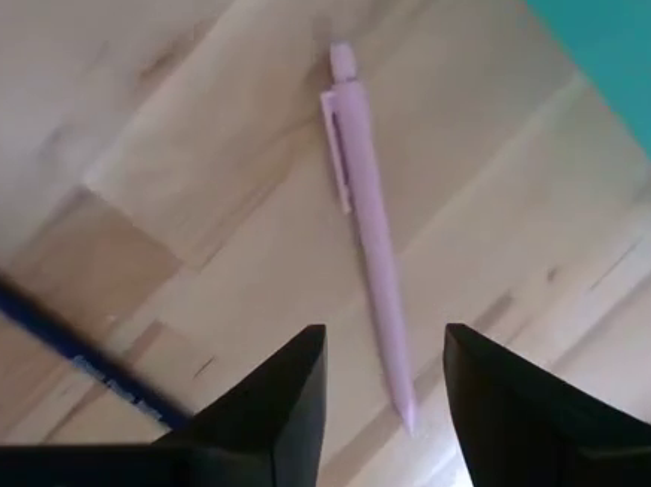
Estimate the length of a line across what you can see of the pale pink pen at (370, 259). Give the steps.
Actual span ~ 13.8 cm
Edges: (335, 44), (396, 409)
Span in the image = sqrt((396 - 335)**2 + (409 - 44)**2) = 370 px
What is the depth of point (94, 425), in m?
0.168
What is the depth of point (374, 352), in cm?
18.5
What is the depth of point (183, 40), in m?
0.135
